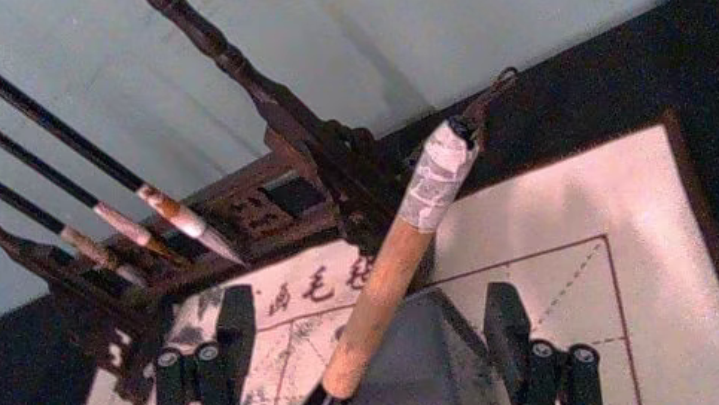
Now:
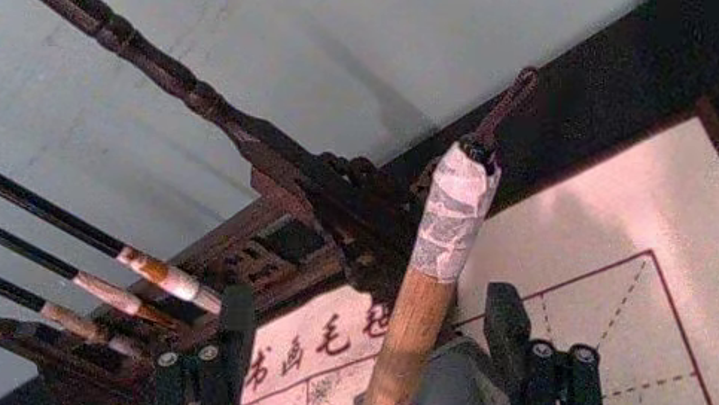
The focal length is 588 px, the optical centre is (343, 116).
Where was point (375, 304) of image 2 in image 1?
[360, 259]
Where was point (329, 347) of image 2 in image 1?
[314, 294]
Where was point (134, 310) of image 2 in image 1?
[144, 242]
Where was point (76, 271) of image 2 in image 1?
[97, 201]
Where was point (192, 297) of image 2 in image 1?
[198, 234]
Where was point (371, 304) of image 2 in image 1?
[356, 259]
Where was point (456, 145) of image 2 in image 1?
[445, 122]
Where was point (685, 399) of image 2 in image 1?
[612, 357]
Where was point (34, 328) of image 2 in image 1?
[49, 249]
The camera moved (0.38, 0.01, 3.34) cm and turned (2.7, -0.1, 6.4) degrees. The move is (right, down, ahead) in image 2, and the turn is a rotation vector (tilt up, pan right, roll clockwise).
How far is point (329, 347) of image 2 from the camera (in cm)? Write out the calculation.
Match in image 1: (314, 294)
Lens distortion: small
Without the rotation = (314, 294) rotated by (-2.7, 0.1, -6.4) degrees = (336, 327)
Disparity in y = 327 - 347 = -20 px
Pixels from centre = 327 - 116 = 211 px
Depth = (focal length · move down - pixels from centre · move ahead) / disparity = (588 · 0.01 - 211 · 3.34) / (-20) = (5.88 - 704.74) / (-20) = -698.86 / (-20) = 34.9 cm
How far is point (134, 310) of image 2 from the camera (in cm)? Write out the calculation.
Match in image 1: (144, 242)
Lens distortion: small
Without the rotation = (144, 242) rotated by (-2.7, 0.1, -6.4) degrees = (160, 293)
Disparity in x = 160 - 134 = 26 px
Pixels from centre = 160 - 343 = -183 px
Depth = (focal length · move right - pixels from centre · move ahead) / disparity = (588 · 0.38 - (-183) · 3.34) / 26 = (223.44 - (-611.22)) / 26 = 834.66 / 26 = 32.1 cm
